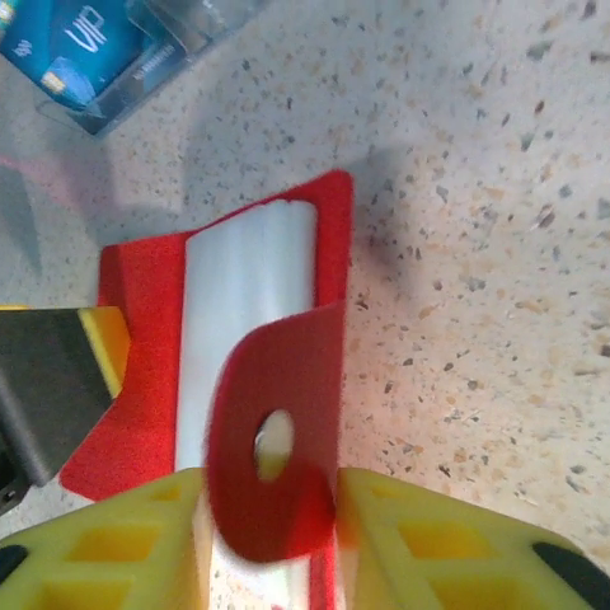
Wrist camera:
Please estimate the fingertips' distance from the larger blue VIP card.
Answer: 201 millimeters
